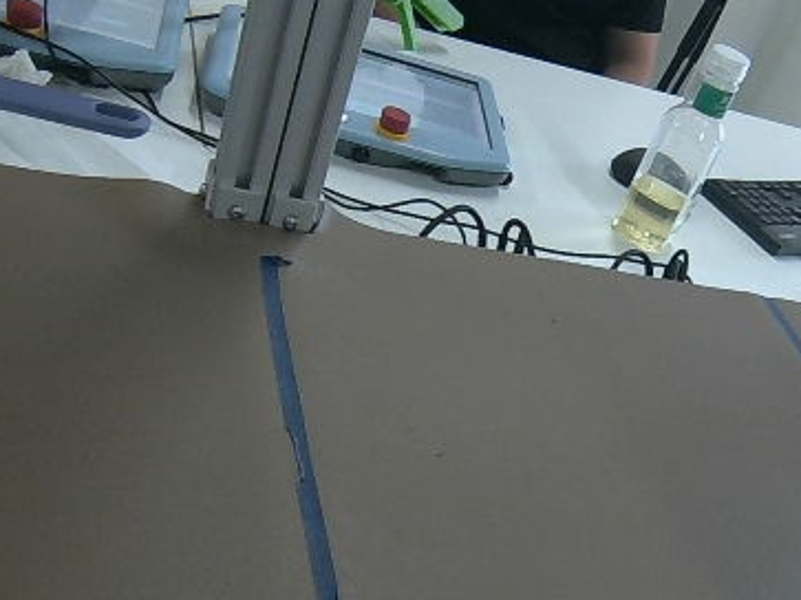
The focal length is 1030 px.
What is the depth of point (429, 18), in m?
1.234
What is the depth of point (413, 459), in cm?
51.9
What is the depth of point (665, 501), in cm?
56.7
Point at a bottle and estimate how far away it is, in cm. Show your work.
Location: (678, 162)
Edge pixels: (655, 132), (711, 160)
Span in pixels = √((711 − 655)² + (160 − 132)²) = 63 px
Actual span ≈ 6.0 cm
Depth = focal length × actual span ÷ span in pixels = 1030 × 6.0 ÷ 63 = 98.1 cm
